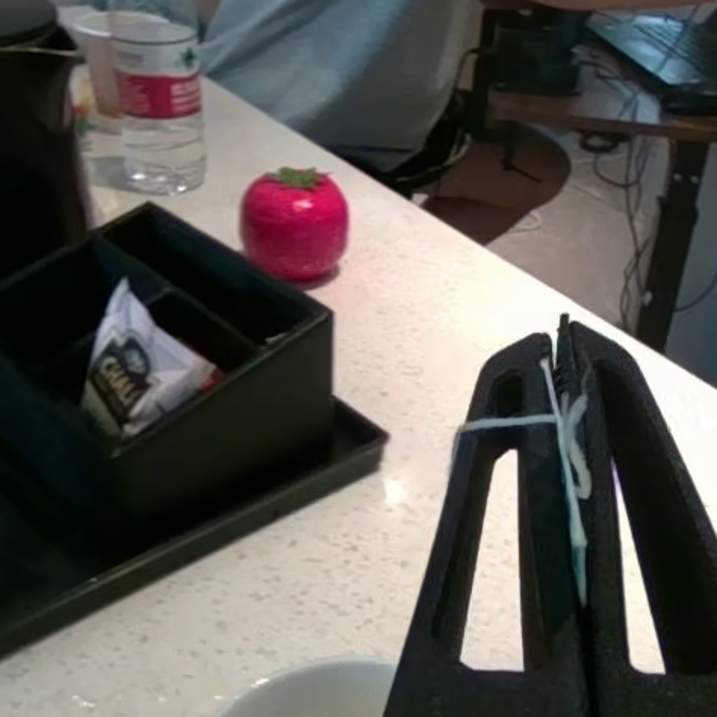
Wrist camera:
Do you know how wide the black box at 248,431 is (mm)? 161 millimeters.
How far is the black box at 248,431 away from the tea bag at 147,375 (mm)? 52 millimeters.
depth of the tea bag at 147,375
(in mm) 436 millimeters.
